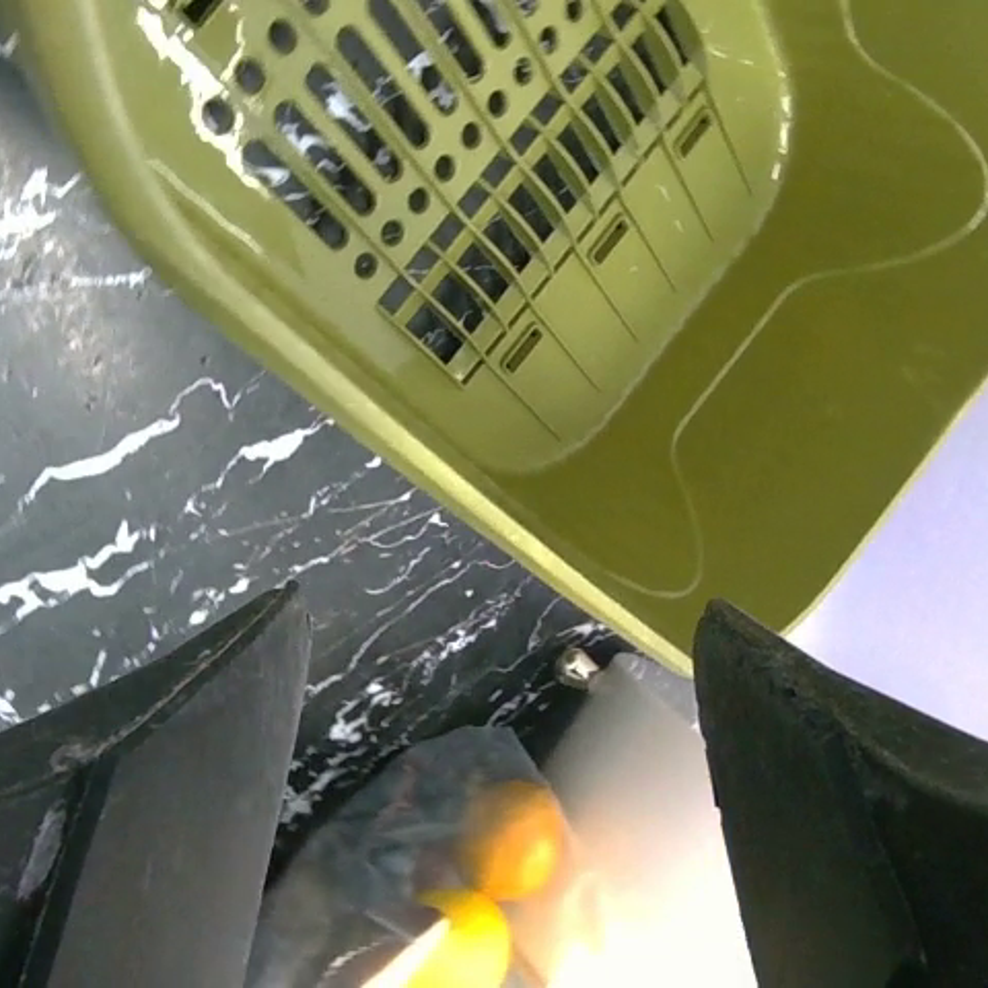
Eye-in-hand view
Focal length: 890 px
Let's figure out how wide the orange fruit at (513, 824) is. 6 centimetres.
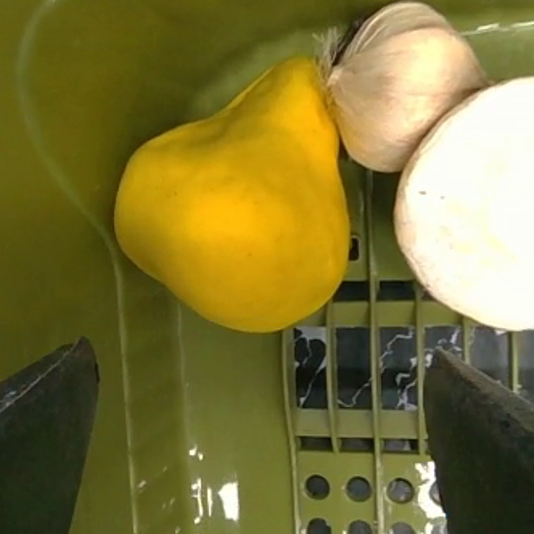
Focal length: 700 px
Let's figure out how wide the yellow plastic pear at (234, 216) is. 7 centimetres.
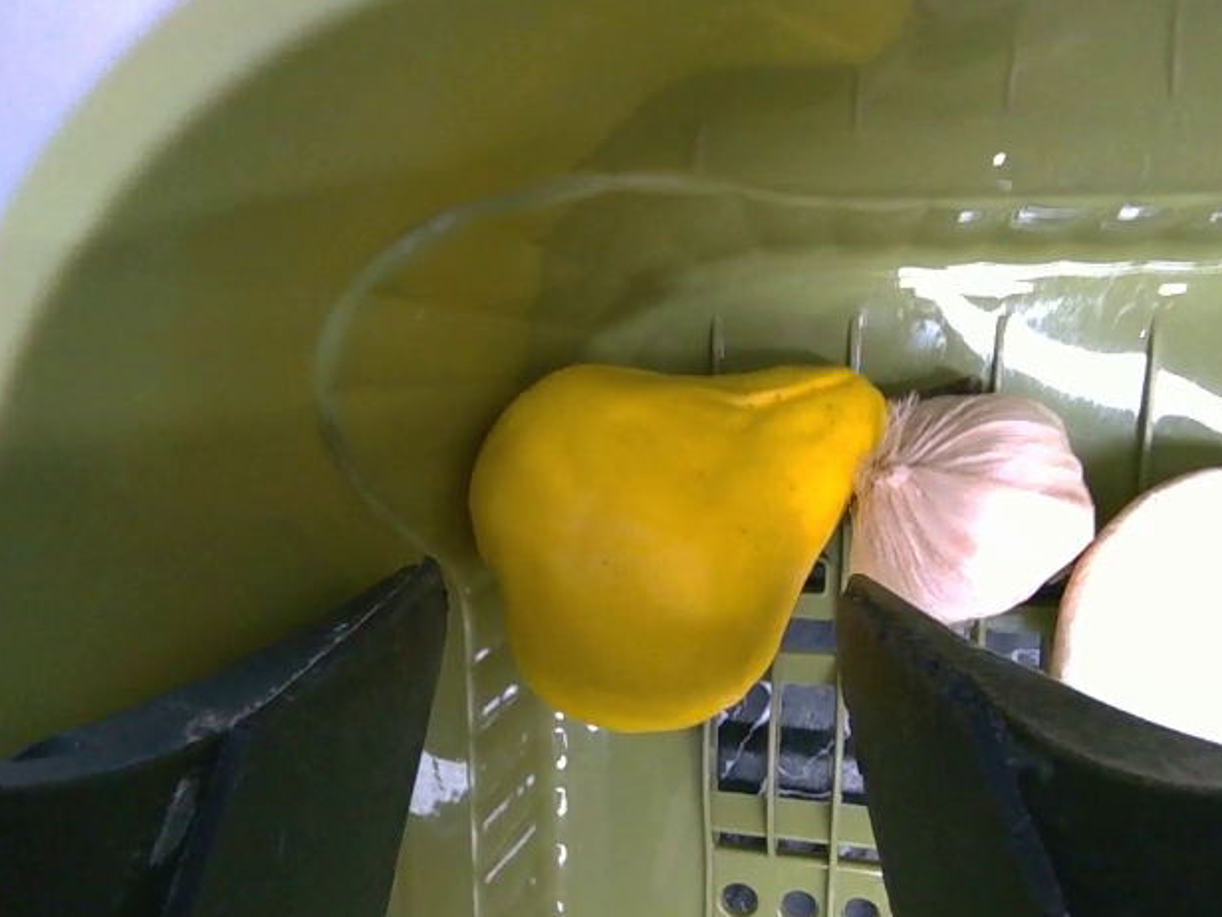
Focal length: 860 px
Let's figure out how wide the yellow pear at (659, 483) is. 7 centimetres.
